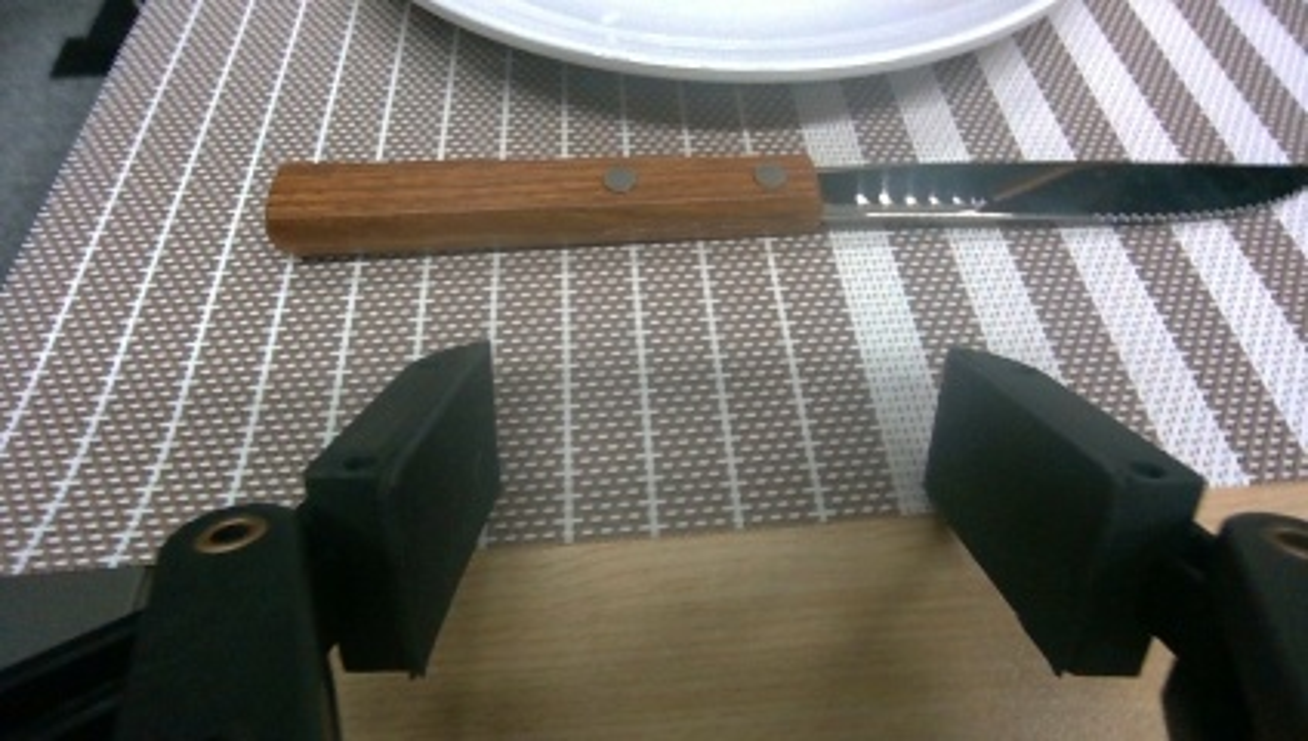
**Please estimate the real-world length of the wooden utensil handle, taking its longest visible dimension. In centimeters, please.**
The length of the wooden utensil handle is about 9.6 centimetres.

